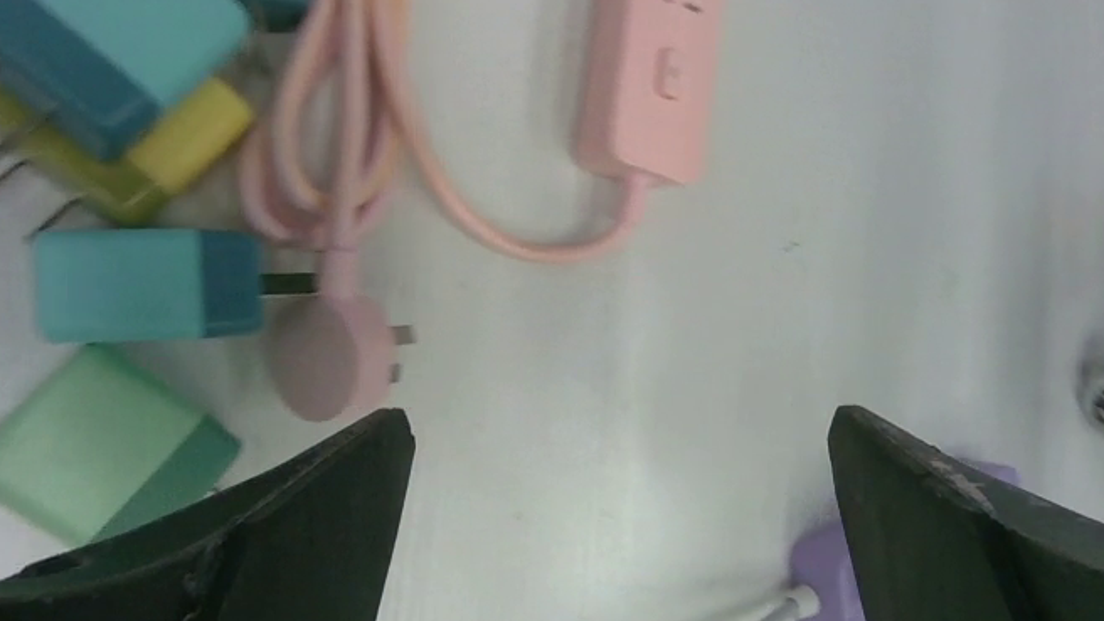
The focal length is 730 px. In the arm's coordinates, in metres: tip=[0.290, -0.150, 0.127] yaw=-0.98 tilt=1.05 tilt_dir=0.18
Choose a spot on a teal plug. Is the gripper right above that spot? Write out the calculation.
Teal plug: pixel (169, 283)
Going straight down, the gripper lands at: (425, 397)
Gap right in the image ~ -0.075 m
Gap up in the image ~ 0.031 m
Image right, in the arm's axes = (cos(yaw), sin(yaw)) = (cos(-0.98), sin(-0.98)) = (0.557, -0.830)
Image up, in the arm's axes = (-sin(yaw), cos(yaw)) = (0.830, 0.557)
Move = gap right * image right + gap up * image up = -0.075 * (0.557, -0.830) + 0.031 * (0.830, 0.557) = (-0.016, 0.080) m
New position = tip + move = (0.290, -0.150) + (-0.016, 0.080) = (0.274, -0.070) m
Distance to move = sqrt((-0.016)**2 + 0.080**2) = 0.082 m
Lined up (within 0.02 m)? 0.082 >= 0.02, so no
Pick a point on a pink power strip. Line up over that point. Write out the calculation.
Pink power strip: pixel (645, 123)
Going straight down, the gripper lands at: (425, 397)
Gap right in the image ~ 0.072 m
Gap up in the image ~ 0.098 m
Image right, in the arm's axes = (cos(yaw), sin(yaw)) = (cos(-0.98), sin(-0.98)) = (0.557, -0.830)
Image up, in the arm's axes = (-sin(yaw), cos(yaw)) = (0.830, 0.557)
Move = gap right * image right + gap up * image up = 0.072 * (0.557, -0.830) + 0.098 * (0.830, 0.557) = (0.121, -0.005) m
New position = tip + move = (0.290, -0.150) + (0.121, -0.005) = (0.411, -0.155) m
Distance to move = sqrt(0.121**2 + (-0.005)**2) = 0.121 m
Already lined up (within 0.02 m)? 0.121 >= 0.02, so no
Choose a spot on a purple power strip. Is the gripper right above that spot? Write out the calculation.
Purple power strip: pixel (823, 569)
Going straight down, the gripper lands at: (425, 397)
Gap right in the image ~ 0.181 m
Gap up in the image ~ -0.085 m
Image right, in the arm's axes = (cos(yaw), sin(yaw)) = (cos(-0.98), sin(-0.98)) = (0.557, -0.830)
Image up, in the arm's axes = (-sin(yaw), cos(yaw)) = (0.830, 0.557)
Move = gap right * image right + gap up * image up = 0.181 * (0.557, -0.830) + (-0.085) * (0.830, 0.557) = (0.030, -0.198) m
New position = tip + move = (0.290, -0.150) + (0.030, -0.198) = (0.320, -0.348) m
Distance to move = sqrt(0.030**2 + (-0.198)**2) = 0.200 m
Lined up (within 0.02 m)? 0.200 >= 0.02, so no
